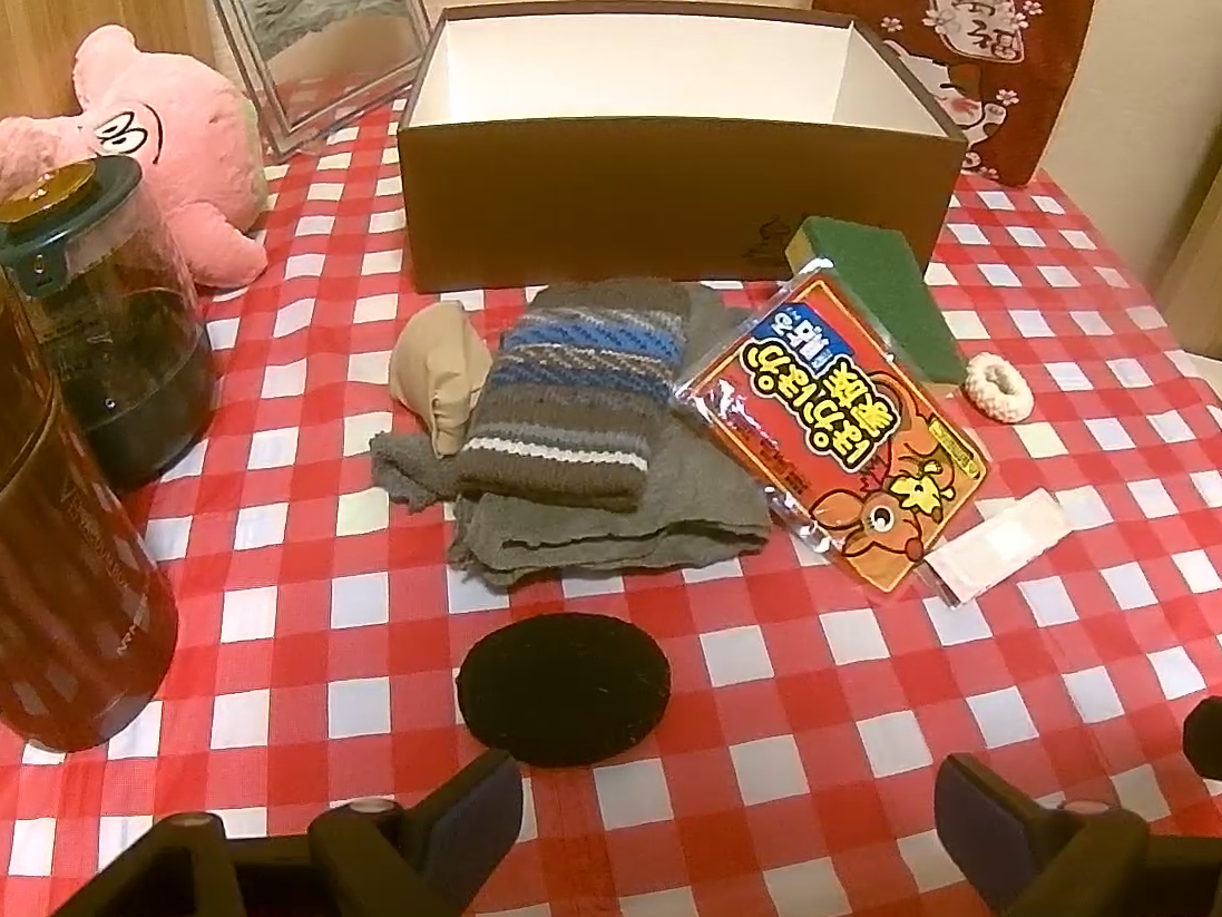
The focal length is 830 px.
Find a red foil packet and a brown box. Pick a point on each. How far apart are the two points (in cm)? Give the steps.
Red foil packet: at (844, 425), depth ≈ 40.0 cm
Brown box: at (677, 202), depth ≈ 46.6 cm
Gap in the image plane ≈ 17.3 cm
Depth gap = 46.6 - 40.0 = 6.6 cm
Total distance = √(gap in the image plane² + depth gap²) = √(17.3² + 6.6²) = 18.5 cm
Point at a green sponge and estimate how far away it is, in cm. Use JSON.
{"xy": [883, 296], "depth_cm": 43.9}
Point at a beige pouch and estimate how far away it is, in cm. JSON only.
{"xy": [438, 369], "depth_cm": 38.7}
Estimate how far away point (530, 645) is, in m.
0.34
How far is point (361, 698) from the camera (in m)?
0.33
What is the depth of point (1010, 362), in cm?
51.7
